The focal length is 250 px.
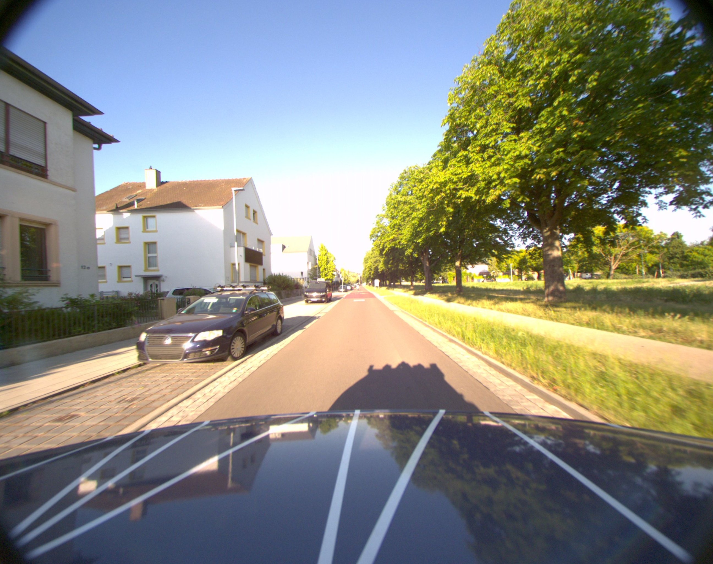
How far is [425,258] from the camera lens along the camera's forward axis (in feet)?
100

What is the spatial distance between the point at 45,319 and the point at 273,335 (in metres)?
5.14

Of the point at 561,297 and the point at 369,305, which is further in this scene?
the point at 369,305

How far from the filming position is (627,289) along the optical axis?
39.1 feet

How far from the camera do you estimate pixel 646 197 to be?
10.3m

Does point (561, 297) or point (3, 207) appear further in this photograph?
point (561, 297)

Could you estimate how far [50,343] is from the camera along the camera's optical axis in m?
5.88

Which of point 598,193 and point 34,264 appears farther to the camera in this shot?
point 598,193

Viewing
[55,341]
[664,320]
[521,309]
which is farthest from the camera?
[521,309]

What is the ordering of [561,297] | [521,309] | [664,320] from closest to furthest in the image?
[664,320], [521,309], [561,297]

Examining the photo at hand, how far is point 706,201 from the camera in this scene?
8.80 m

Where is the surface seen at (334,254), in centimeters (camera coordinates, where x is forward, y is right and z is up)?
(5709, -525, 679)

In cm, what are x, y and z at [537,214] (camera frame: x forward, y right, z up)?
(1148, 822, 319)

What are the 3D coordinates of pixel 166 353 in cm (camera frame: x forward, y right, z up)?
(443, -338, -121)

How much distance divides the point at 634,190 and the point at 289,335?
52.5 feet

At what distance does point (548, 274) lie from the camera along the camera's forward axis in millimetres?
10605

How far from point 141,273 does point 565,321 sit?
24721 mm

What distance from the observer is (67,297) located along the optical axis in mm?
7764

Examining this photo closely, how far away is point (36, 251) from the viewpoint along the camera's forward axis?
7663 millimetres

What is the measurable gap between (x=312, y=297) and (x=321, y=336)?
1287cm

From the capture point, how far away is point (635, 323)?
591cm

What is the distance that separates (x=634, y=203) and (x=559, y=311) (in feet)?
27.1

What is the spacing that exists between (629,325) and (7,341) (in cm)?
1348
